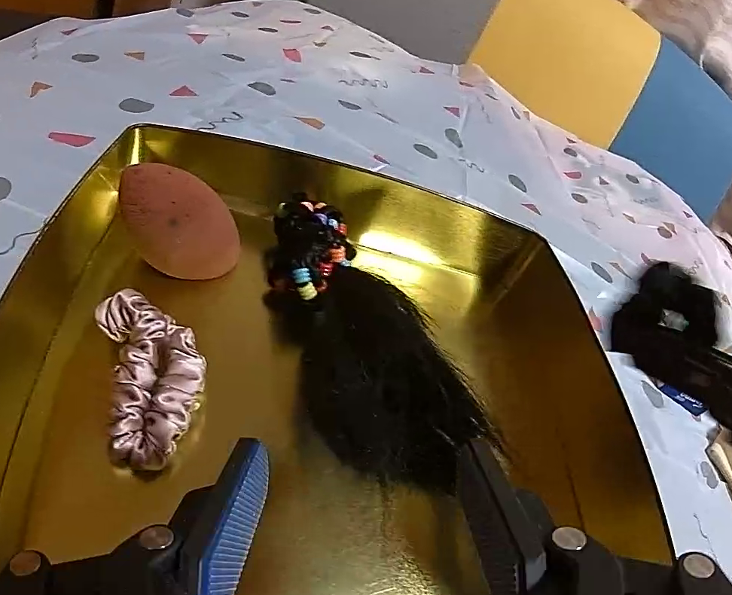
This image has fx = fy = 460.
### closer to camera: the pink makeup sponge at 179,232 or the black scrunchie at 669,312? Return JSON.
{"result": "black scrunchie"}

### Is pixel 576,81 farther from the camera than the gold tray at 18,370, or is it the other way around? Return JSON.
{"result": "pixel 576,81"}

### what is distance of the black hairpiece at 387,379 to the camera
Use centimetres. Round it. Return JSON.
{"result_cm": 18}

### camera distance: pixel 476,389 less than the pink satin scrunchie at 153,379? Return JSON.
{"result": false}

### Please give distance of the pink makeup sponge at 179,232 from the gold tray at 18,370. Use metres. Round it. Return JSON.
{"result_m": 0.09}

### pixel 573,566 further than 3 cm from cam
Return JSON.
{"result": true}

